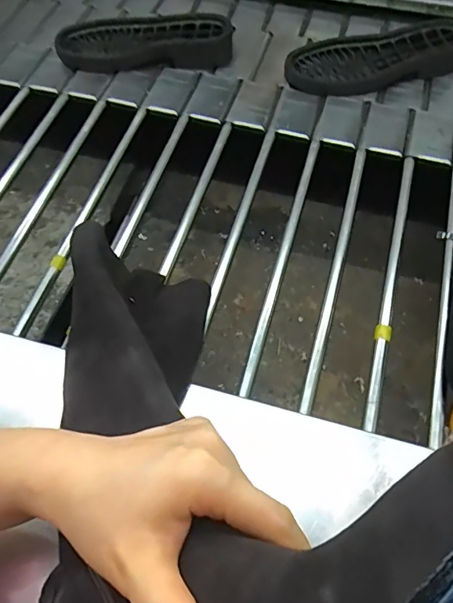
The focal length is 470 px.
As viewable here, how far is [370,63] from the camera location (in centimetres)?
69.0

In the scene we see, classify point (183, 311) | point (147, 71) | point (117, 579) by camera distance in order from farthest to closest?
point (147, 71) > point (183, 311) > point (117, 579)

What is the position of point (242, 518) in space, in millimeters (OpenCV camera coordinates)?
(7, 95, 205)

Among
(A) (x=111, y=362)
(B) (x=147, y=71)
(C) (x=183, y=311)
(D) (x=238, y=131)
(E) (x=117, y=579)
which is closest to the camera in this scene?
(E) (x=117, y=579)

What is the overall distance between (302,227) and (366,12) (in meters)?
0.369

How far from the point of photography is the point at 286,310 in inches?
29.26

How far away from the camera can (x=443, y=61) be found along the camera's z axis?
2.293ft

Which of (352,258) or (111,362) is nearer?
(111,362)

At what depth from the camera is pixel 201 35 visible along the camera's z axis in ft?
2.343

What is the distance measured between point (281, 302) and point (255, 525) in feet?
1.841

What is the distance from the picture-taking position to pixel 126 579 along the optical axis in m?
0.193

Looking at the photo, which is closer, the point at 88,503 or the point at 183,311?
the point at 88,503

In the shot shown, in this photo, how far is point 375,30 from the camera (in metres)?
0.753

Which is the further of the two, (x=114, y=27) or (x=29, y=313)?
(x=114, y=27)

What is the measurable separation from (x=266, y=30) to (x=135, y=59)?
222mm

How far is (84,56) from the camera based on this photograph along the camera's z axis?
0.711m

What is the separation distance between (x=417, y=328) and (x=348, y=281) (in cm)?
12.7

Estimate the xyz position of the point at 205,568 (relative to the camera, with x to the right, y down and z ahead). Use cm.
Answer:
(-0.9, 11.1, 19.4)

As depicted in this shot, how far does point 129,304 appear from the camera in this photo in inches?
19.74

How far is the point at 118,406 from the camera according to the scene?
320 mm

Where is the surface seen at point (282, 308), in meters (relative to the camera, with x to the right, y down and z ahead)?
(0.089, 0.012, 0.747)

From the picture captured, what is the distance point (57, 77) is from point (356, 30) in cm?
48.0

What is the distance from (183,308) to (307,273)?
34.4cm
